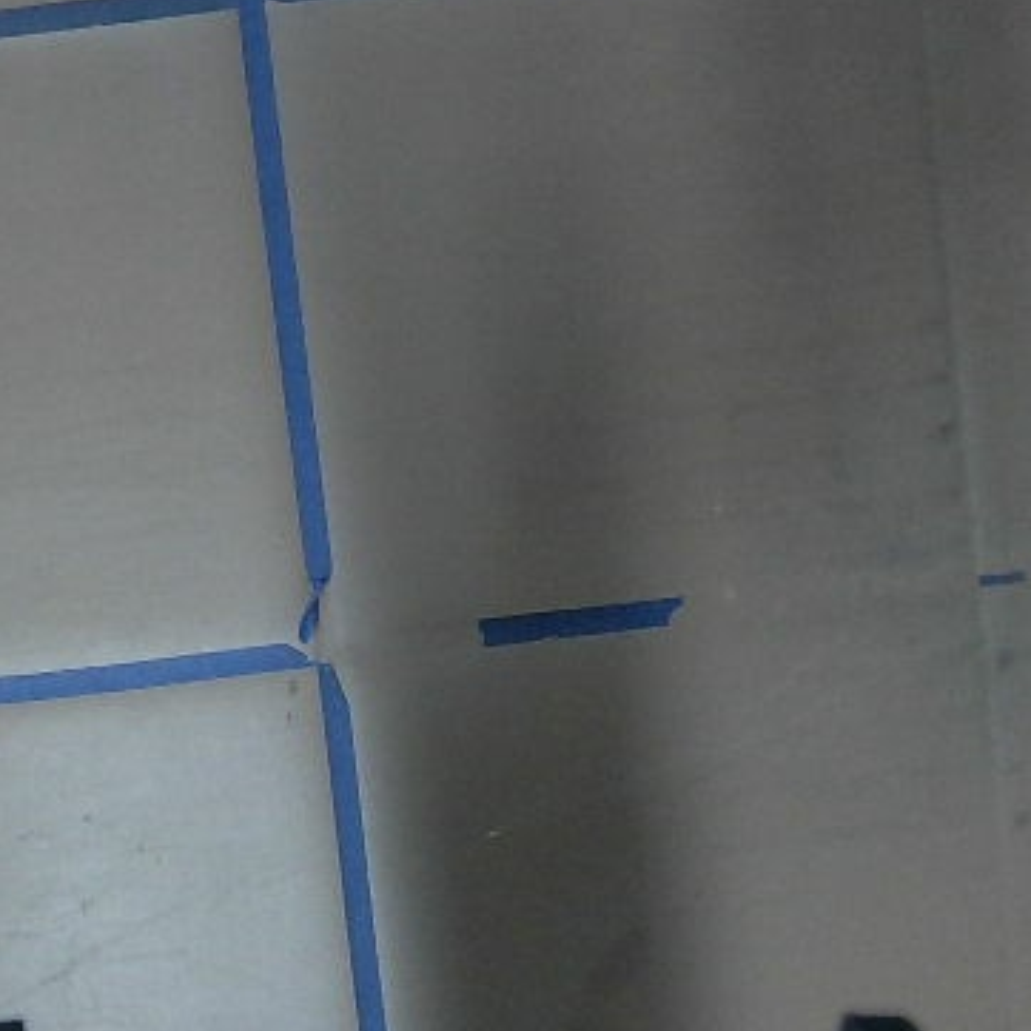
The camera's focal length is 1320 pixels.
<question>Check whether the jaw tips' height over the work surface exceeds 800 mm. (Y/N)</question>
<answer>N.</answer>
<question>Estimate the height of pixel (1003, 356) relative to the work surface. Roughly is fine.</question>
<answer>It's 0 mm up.</answer>
